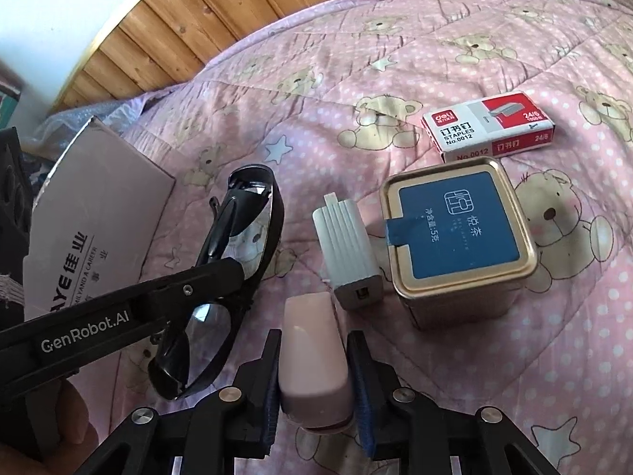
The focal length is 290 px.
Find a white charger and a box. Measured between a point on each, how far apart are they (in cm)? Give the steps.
White charger: pixel (355, 274), depth: about 11.7 cm
Box: pixel (460, 246), depth: about 8.1 cm
Gap in the image plane: about 3.0 cm
Depth gap = 11.7 - 8.1 = 3.6 cm
Total distance = sqrt(gap in the image plane^2 + depth gap^2) = sqrt(3.0^2 + 3.6^2) = 4.7 cm
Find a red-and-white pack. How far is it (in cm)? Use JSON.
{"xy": [506, 124], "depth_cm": 11.5}
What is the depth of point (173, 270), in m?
0.220
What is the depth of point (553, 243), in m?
0.103
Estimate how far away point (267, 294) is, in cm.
16.8
